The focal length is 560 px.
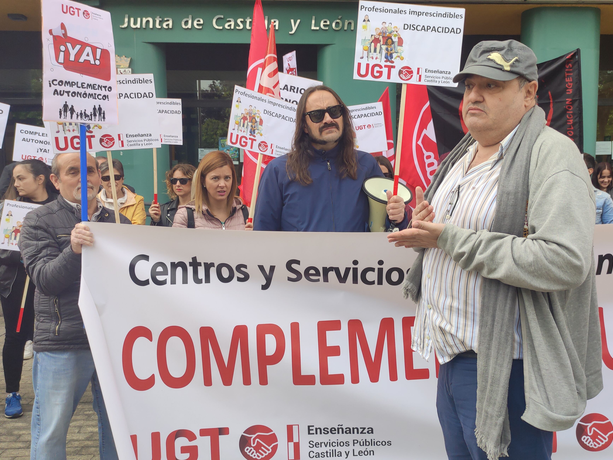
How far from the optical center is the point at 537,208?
5.14ft

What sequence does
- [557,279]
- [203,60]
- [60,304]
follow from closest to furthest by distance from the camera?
[557,279], [60,304], [203,60]

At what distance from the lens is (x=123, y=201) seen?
18.1ft

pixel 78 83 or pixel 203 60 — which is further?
pixel 203 60

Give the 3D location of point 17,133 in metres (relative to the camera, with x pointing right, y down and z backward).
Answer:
(-2.91, -0.97, -5.77)

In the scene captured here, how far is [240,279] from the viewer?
9.31 ft

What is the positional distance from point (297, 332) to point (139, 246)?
0.90 m

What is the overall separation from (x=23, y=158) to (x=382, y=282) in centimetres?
440

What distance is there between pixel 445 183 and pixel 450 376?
694 millimetres

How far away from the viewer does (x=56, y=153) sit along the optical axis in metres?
4.37

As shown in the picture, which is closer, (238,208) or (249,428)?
(249,428)

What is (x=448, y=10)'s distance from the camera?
314 cm

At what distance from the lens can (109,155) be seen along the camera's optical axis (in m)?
3.48

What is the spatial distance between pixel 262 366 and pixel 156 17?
6508 mm

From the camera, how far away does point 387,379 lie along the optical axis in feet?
9.60

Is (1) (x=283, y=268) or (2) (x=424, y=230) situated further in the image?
(1) (x=283, y=268)

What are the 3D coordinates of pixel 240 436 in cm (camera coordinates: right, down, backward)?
(-33, 103, -282)

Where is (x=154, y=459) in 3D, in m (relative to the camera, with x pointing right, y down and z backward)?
(-0.73, 1.10, -2.72)

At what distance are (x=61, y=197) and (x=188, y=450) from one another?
4.68ft

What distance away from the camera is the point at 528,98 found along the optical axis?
1.77 metres

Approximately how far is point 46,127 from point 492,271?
206 inches

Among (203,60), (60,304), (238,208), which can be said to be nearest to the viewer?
(60,304)

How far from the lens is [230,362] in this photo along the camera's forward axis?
2820 millimetres
